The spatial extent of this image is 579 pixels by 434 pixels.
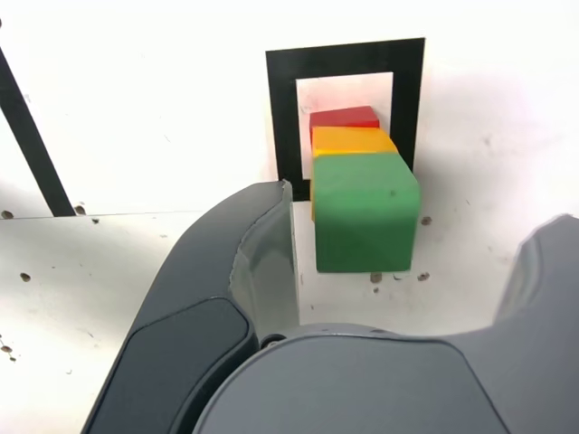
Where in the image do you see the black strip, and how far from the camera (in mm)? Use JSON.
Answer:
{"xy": [32, 136], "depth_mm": 256}

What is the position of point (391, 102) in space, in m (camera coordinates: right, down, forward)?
(0.069, -0.076, 0.231)

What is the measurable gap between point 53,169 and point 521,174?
347mm

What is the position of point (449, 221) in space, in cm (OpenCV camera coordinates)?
(12.6, 0.3, 27.2)

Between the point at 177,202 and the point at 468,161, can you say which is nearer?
the point at 468,161

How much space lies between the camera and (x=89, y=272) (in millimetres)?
317

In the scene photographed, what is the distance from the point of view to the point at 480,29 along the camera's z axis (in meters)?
0.208

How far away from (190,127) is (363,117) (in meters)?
0.119

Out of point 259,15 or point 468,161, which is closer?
point 259,15

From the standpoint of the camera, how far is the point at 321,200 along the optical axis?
0.443ft

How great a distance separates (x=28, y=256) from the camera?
312 mm

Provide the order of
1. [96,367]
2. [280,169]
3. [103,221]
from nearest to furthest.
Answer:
[280,169] < [103,221] < [96,367]

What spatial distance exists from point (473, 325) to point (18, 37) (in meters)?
0.416

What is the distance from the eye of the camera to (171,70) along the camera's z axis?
0.749 feet

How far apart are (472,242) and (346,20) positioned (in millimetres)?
192

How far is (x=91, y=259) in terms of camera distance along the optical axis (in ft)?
1.016

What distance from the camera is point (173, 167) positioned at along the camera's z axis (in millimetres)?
262

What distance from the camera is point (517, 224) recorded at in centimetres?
27.0
